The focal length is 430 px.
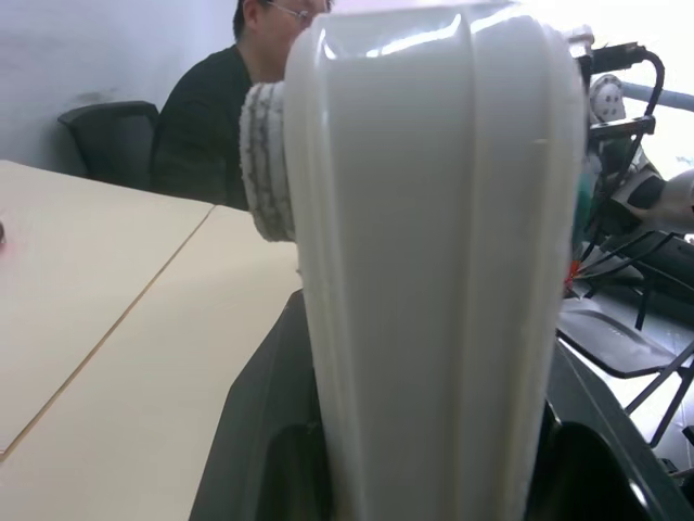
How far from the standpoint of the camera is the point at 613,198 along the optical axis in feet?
1.218

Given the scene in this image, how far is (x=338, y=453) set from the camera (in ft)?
0.201

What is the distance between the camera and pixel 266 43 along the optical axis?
81.4 cm

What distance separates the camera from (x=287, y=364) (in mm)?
66

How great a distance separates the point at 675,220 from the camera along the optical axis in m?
0.352

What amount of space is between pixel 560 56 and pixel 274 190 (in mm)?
43

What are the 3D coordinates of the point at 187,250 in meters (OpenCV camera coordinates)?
(-0.207, -0.016, 0.553)

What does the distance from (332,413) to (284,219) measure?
29mm

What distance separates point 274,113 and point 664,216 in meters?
0.406

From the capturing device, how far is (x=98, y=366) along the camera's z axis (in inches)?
14.72

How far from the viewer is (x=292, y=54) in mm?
61

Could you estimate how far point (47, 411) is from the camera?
0.327 m

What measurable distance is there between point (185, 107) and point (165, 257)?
0.460m

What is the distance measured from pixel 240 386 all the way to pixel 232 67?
0.913 metres

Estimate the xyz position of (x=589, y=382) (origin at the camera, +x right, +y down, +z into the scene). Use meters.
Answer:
(0.040, 0.020, 0.070)

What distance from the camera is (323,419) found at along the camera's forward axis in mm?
61

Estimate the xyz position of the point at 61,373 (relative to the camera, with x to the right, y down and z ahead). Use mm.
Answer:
(-242, 95, 358)

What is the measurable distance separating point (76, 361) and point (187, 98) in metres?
0.648
